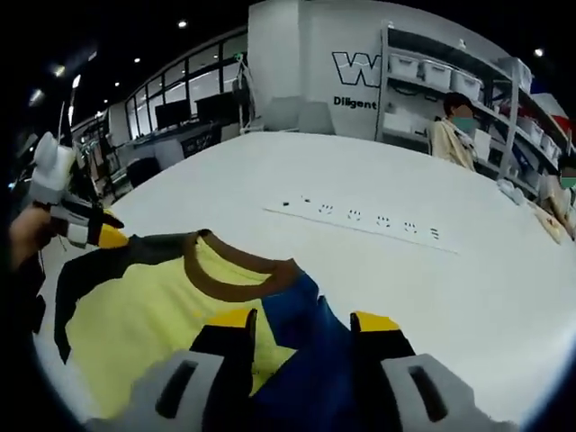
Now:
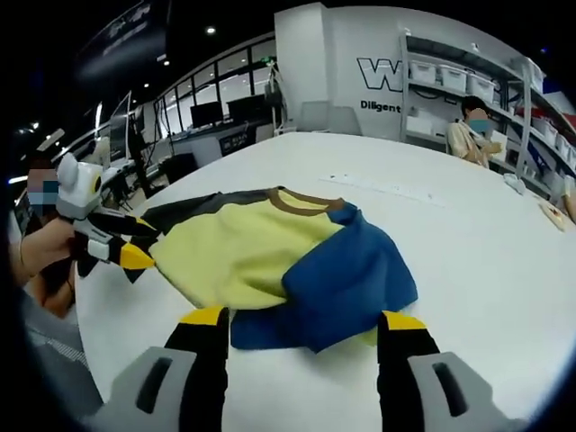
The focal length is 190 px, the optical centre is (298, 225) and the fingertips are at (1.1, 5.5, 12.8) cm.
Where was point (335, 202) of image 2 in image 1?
[281, 268]
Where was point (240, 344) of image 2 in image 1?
out of view
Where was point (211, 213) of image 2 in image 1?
[116, 279]
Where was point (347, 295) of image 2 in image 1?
out of view
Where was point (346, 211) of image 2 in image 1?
[297, 292]
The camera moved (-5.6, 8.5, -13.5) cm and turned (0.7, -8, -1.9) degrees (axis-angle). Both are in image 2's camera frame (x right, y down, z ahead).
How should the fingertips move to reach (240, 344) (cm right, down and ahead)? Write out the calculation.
Same point in image 1: out of view, so can't triangulate
Estimated depth ≈ 14.2 cm
Right of the camera ≈ -5.2 cm
Down from the camera ≈ 10.8 cm
Offset = (right, down, depth) - fingertips = (-5.2, 10.8, 14.2) - (1.1, 5.5, 12.8) = (-6.3, 5.3, 1.4) cm
Would the fingertips close on that exact spot? no
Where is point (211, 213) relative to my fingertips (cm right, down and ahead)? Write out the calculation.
Same point in image 1: (116, 279)
Lens distortion: too large to triangulate
Estimated depth ≈ 31.8 cm
Right of the camera ≈ -15.9 cm
Down from the camera ≈ -2.1 cm
Offset = (right, down, depth) - fingertips = (-15.9, -2.1, 31.8) - (1.1, 5.5, 12.8) = (-17.0, -7.6, 19.0) cm
Would the fingertips close on that exact spot? no
